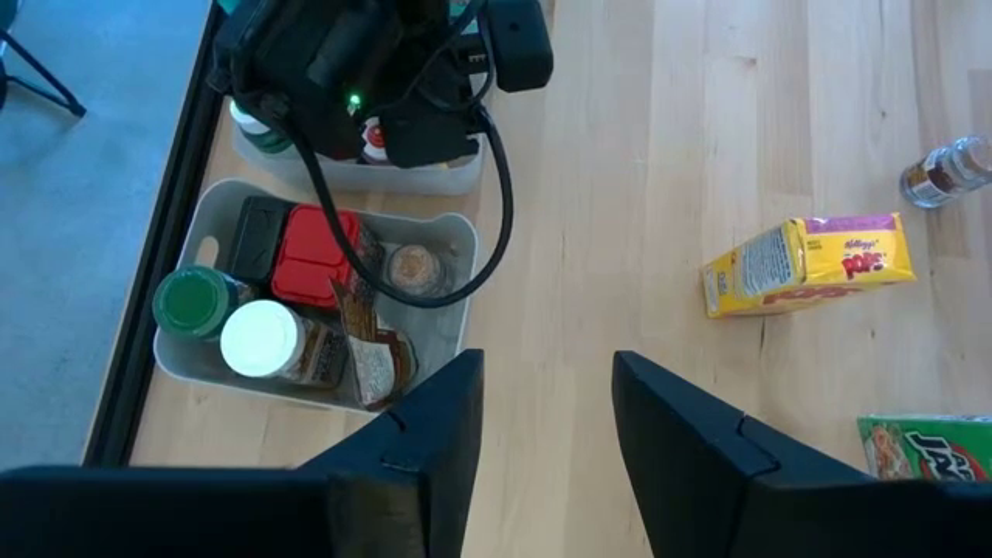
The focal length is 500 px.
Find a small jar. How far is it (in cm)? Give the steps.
Location: (952, 172)
Opposite edges: (937, 149), (959, 196)
Size in the image = √((959 - 937)² + (196 - 149)²) = 52 px
Actual size ≈ 4.0 cm
Depth = focal length × actual size / size in the image = 500 × 4.0 / 52 = 38.5 cm
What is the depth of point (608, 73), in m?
0.452
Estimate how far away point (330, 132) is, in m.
0.228
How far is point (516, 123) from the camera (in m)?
0.441
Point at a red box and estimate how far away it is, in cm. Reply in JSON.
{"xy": [312, 262], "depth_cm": 32.7}
